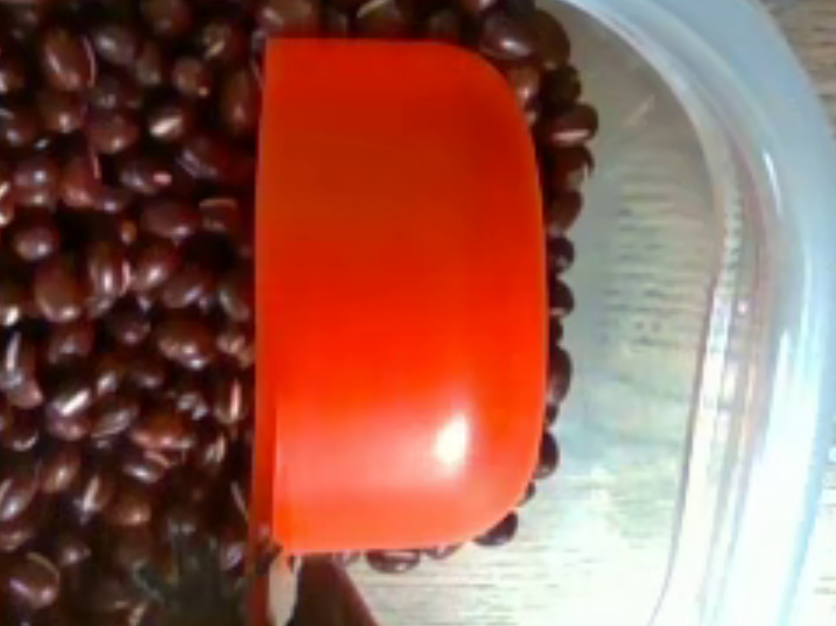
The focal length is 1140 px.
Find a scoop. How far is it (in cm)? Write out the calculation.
Location: (397, 197)
Opposite edges: (398, 548), (404, 45)
Size in the image = sqrt((404 - 398)^2 + (548 - 45)^2) = 503 px
Physical size ≈ 5.1 cm
Distance from the camera = focal length * physical size / size in the image = 1140 * 5.1 / 503 = 11.6 cm
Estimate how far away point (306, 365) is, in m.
0.106
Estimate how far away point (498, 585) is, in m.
0.212
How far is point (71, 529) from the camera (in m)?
0.140
